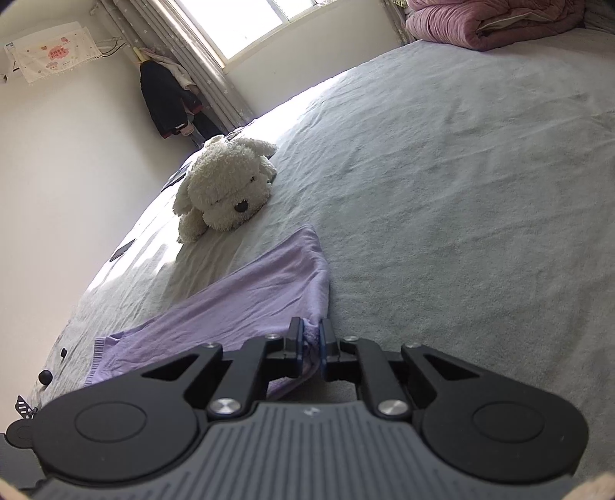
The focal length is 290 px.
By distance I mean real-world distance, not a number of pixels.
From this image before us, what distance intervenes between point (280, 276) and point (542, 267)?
0.678 feet

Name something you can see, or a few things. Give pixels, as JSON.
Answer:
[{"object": "wall poster", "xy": [52, 53]}]

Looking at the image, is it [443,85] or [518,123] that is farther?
[443,85]

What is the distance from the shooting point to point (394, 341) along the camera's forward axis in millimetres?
161

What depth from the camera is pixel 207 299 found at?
0.950 feet

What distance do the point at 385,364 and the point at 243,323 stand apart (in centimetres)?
17.9

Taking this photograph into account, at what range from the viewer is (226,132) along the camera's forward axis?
231.2cm

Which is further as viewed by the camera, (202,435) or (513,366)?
(513,366)

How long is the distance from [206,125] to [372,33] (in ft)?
5.286

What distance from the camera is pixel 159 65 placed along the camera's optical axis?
71.45 inches

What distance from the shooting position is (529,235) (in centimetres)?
14.9

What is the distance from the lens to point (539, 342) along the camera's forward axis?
0.106 metres

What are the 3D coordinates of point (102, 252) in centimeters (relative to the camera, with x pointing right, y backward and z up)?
(-135.9, -153.5, 1.8)

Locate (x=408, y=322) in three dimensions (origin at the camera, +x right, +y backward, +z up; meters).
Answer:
(0.062, -0.166, -0.041)

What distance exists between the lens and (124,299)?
510 millimetres

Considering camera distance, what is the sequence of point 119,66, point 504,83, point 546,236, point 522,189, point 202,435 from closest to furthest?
point 202,435 < point 546,236 < point 522,189 < point 504,83 < point 119,66

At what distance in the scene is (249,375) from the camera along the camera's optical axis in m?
0.071

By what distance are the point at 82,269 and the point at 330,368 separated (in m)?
1.932
